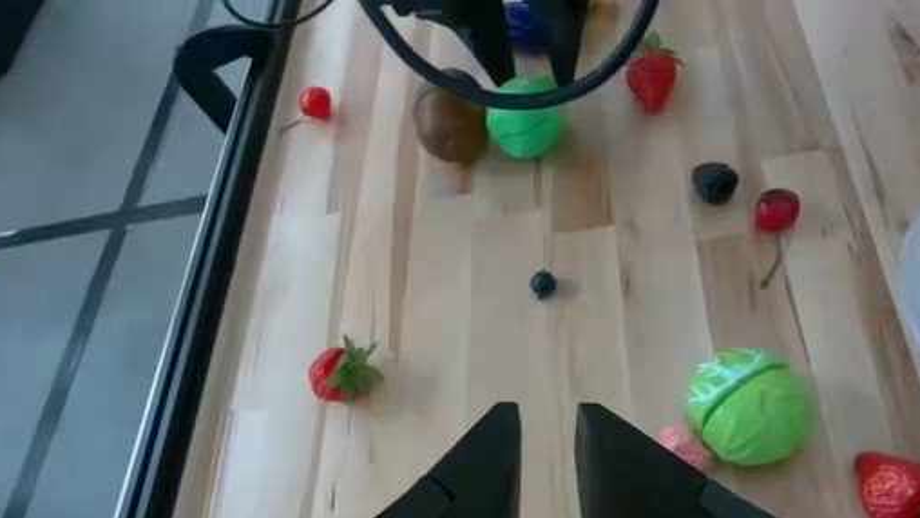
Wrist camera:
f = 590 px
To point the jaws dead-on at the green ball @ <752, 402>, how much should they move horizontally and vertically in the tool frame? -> right: 9.4cm; down: 5.7cm
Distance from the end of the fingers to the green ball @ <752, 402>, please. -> 16.8cm
